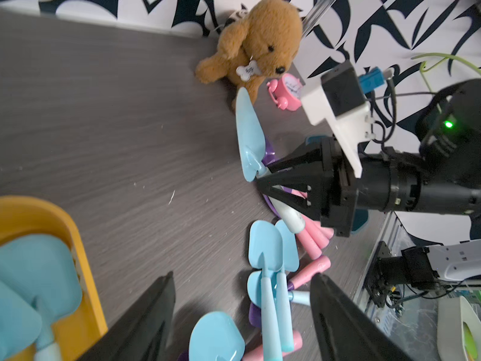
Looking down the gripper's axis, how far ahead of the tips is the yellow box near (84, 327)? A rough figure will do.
2 inches.
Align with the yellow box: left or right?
Left.
